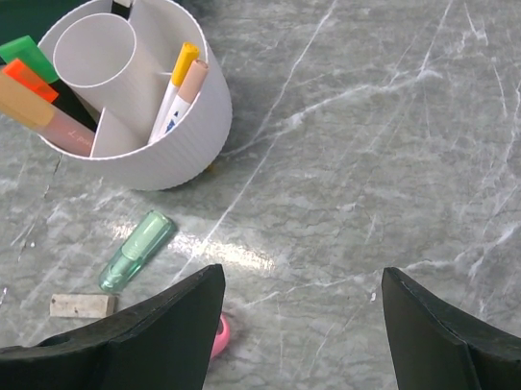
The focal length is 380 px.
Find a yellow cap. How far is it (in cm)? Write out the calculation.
Pixel: (189, 52)
Edge pixels: (177, 85), (193, 44)
Span in the image = √((193 - 177)² + (85 - 44)²) = 44 px
Actual span ≈ 3.2 cm
Depth = focal length · actual span / span in the image = 380 · 3.2 / 44 = 27.6 cm
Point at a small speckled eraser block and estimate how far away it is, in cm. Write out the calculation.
Pixel: (83, 306)
Edge pixels: (50, 306), (114, 306)
Span in the image = 114 - 50 = 64 px
Actual span ≈ 5.7 cm
Depth = focal length · actual span / span in the image = 380 · 5.7 / 64 = 33.8 cm
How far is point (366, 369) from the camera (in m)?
0.31
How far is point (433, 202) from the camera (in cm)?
34.3
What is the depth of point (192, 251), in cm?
34.9
